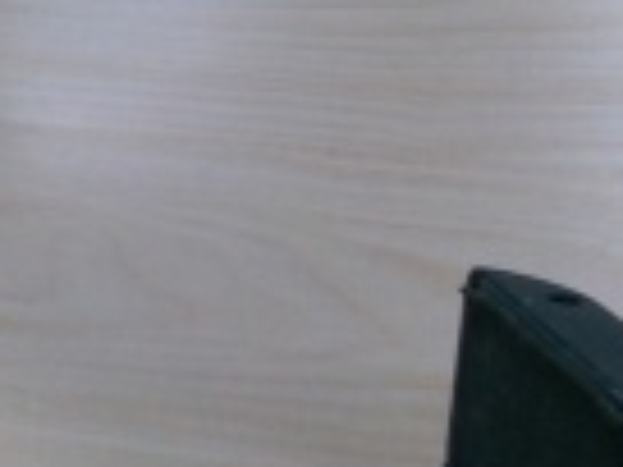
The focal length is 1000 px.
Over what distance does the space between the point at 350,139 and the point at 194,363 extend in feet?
0.244

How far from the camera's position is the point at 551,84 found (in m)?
0.249

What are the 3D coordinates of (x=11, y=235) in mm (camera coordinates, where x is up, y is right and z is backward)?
(0, -67, -215)

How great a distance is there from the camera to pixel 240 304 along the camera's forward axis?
197 millimetres

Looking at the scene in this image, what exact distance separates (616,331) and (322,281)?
11.2 centimetres

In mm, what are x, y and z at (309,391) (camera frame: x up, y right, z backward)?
(-28, -1, -181)

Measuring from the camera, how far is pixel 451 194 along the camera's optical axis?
0.726 feet

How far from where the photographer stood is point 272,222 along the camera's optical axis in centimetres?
21.6

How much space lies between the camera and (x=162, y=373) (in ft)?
0.604

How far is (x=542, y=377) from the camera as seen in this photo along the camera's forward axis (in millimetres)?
91

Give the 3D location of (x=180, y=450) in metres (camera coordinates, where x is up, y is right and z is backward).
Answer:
(-0.038, -0.023, -0.171)

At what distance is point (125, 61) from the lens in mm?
267

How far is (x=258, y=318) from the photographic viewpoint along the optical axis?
0.195 meters

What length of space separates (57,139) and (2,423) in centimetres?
8.8

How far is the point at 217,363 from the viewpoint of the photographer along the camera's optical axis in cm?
18.6
